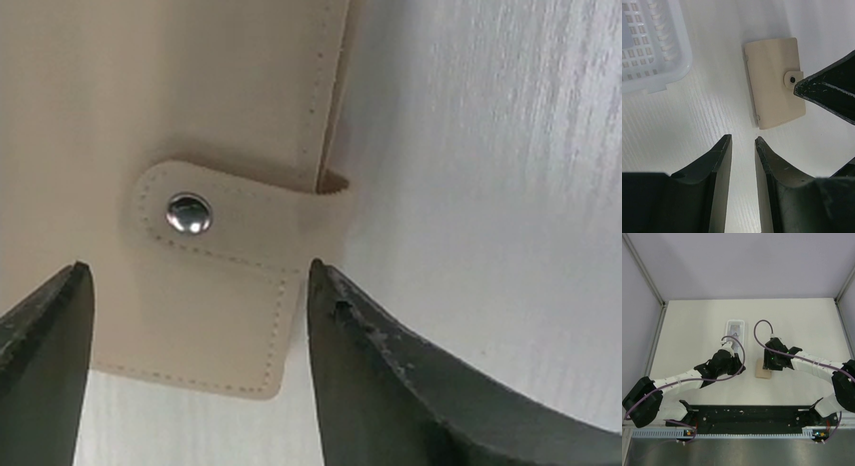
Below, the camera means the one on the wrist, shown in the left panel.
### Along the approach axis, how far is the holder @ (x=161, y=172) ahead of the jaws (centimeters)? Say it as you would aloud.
Two centimetres.

